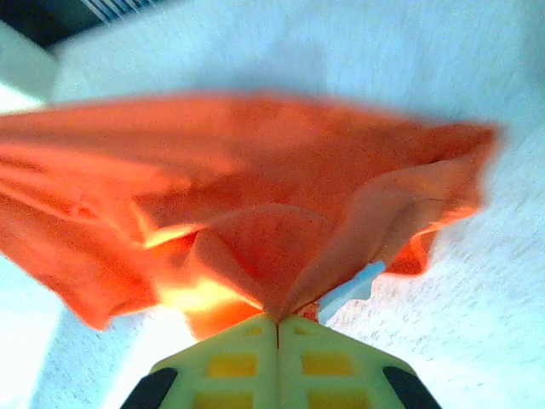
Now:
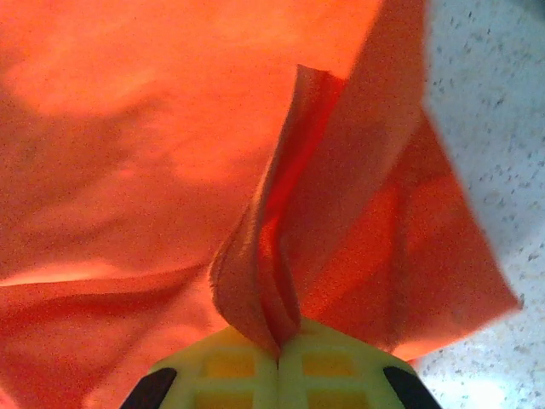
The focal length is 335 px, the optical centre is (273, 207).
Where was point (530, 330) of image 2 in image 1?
out of view
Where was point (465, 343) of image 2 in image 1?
out of view
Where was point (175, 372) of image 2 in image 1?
on the gripper
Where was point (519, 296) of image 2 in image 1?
out of view
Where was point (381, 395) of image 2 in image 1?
on the gripper
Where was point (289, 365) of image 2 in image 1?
on the gripper
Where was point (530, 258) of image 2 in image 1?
out of view
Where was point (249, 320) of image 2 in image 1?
on the gripper
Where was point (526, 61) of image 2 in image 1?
out of view
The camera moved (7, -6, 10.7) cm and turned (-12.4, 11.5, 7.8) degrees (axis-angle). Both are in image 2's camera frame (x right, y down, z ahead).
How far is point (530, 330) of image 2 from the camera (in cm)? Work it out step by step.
Same point in image 1: out of view, so can't triangulate
Depth by eye ≈ 17.2 cm
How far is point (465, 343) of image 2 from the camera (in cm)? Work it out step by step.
Same point in image 1: out of view, so can't triangulate
Depth by eye ≈ 17.9 cm
